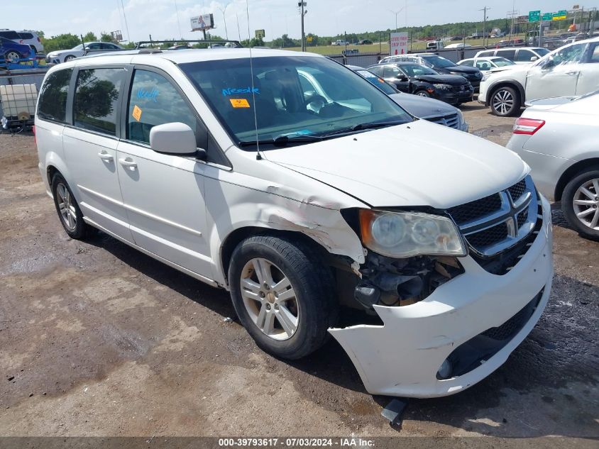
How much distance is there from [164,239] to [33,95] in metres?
13.0

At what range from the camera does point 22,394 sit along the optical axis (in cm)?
319

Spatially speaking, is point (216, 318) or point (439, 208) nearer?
point (439, 208)

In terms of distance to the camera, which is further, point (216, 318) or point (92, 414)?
point (216, 318)

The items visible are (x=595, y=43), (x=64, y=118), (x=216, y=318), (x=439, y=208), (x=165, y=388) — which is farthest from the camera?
(x=595, y=43)

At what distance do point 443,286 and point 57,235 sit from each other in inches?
202

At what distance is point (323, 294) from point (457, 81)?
13.9m

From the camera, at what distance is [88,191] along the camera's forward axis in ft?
15.8

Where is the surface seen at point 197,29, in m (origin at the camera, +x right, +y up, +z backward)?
(-1.27, 2.43, -6.33)

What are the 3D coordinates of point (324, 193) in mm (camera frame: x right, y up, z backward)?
(132, 163, -2656)

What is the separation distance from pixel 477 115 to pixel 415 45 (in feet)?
185

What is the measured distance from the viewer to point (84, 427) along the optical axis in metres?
2.85

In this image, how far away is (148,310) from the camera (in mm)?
4118

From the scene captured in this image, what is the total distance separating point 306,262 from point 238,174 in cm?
71

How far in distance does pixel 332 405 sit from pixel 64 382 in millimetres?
1748

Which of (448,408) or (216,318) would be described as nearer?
(448,408)

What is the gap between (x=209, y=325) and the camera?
3801 mm

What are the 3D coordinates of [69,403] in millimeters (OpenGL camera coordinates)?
(-1390, -1080, -3069)

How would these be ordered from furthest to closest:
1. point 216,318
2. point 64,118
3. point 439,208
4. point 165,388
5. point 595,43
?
point 595,43 > point 64,118 > point 216,318 > point 165,388 > point 439,208

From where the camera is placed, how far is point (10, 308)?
4.36 meters

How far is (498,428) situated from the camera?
2.57 meters

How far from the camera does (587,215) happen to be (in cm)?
479

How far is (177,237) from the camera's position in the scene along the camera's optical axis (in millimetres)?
3741
